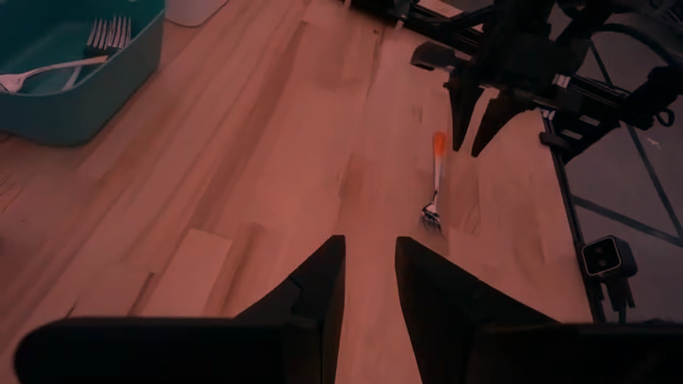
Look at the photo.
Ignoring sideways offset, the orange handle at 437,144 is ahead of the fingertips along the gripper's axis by 15.9 inches.
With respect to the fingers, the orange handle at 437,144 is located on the right.
